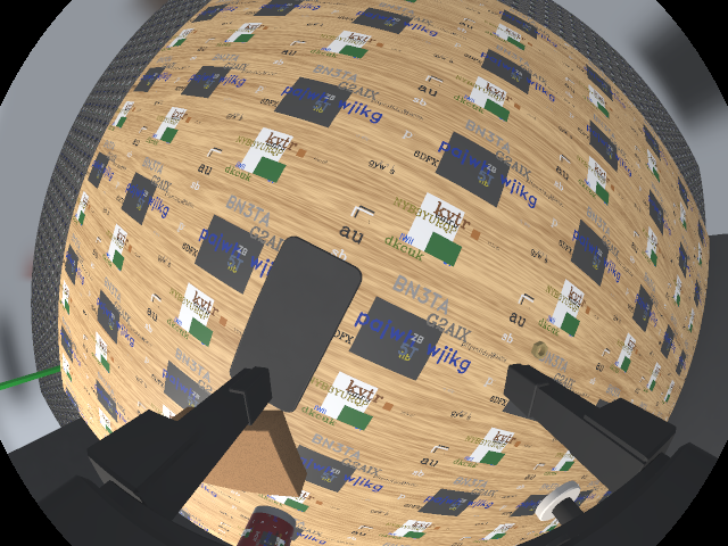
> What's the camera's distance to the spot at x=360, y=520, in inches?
8.5 inches.
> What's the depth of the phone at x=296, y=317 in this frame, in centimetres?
20.8 centimetres.
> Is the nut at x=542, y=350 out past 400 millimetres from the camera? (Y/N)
N.
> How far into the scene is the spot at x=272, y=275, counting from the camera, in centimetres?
20.8 centimetres.
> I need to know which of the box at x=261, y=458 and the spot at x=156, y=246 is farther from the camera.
The spot at x=156, y=246.
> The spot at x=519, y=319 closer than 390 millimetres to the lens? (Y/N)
Y.
